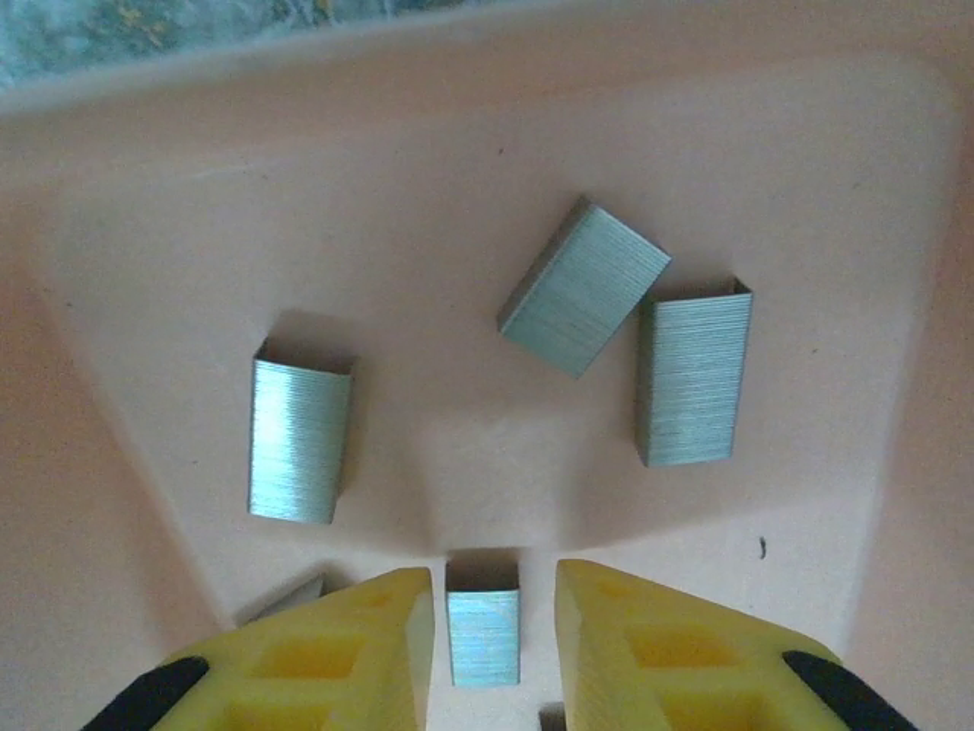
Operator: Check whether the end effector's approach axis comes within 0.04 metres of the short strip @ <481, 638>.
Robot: Yep.
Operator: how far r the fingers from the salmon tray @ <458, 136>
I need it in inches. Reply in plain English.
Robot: Distance from the claw tips to the salmon tray @ <458, 136> is estimated at 3 inches.
